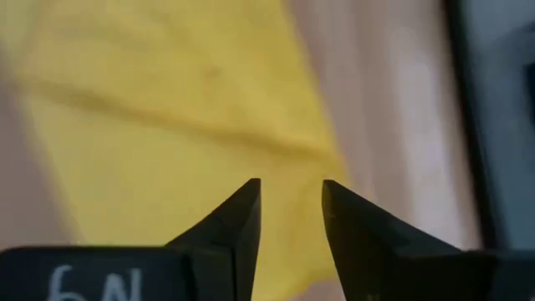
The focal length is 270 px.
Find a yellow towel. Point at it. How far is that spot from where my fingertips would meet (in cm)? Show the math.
Where the fingertips would meet: at (294, 197), depth: about 10.9 cm
Yellow towel: at (170, 96), depth: about 18.9 cm
Ahead = object depth - fingertip depth = 18.9 - 10.9 = 8.0 cm
Right of the fingertips: about -7.9 cm
Down from the fingertips: about -5.6 cm
Distance = sqrt(ahead^2 + right^2 + down^2) = sqrt(8.0^2 + (-7.9)^2 + (-5.6)^2) = 12.6 cm
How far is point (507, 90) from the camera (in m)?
0.334
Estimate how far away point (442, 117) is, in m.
0.305
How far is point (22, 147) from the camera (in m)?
0.152
